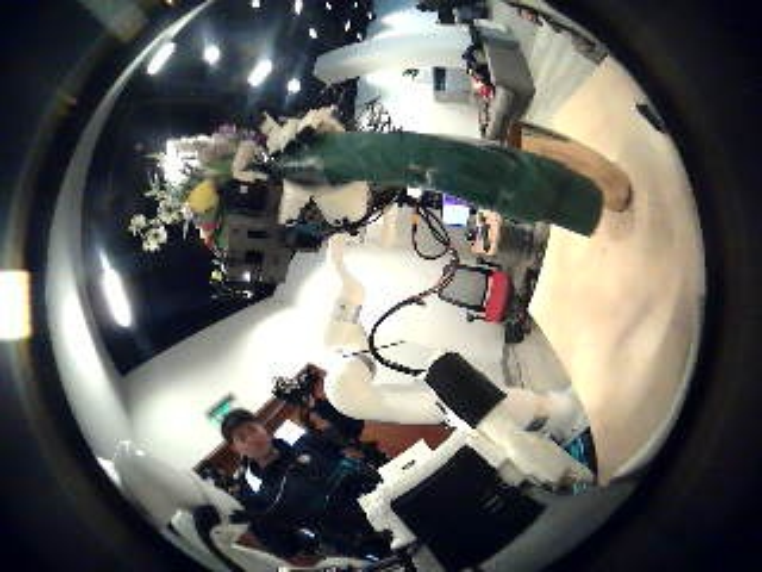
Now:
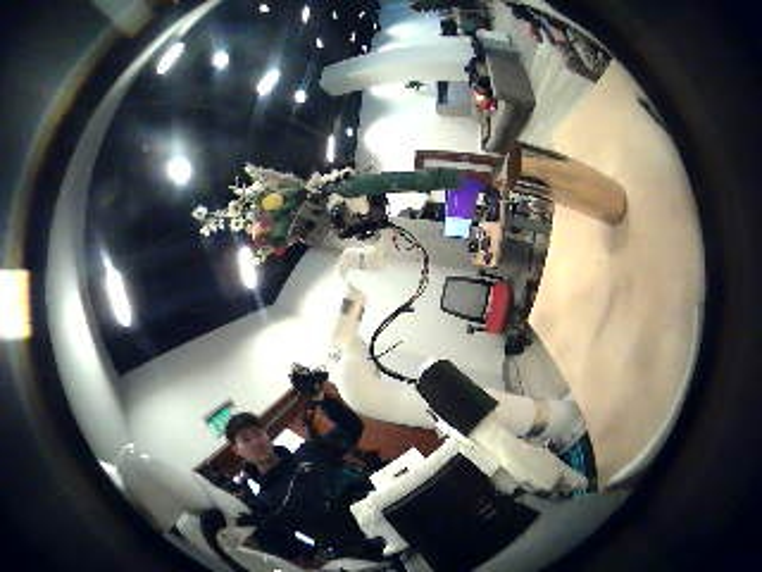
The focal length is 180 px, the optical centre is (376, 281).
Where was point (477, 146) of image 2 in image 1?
[476, 133]
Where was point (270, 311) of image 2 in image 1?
[268, 304]
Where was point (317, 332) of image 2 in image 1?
[316, 324]
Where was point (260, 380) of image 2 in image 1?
[260, 374]
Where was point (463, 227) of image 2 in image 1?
[461, 215]
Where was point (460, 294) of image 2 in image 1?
[459, 282]
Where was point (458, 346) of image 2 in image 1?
[458, 335]
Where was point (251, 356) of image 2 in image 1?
[250, 350]
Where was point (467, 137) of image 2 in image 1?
[466, 123]
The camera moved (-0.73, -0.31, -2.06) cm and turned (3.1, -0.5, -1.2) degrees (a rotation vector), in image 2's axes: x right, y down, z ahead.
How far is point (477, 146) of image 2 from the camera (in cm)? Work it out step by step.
Same point in image 1: (476, 133)
Lens distortion: too large to triangulate
Estimated depth: about 289.3 cm
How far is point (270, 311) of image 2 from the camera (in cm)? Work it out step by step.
Same point in image 1: (268, 304)
Lens distortion: too large to triangulate
Estimated depth: about 268.1 cm
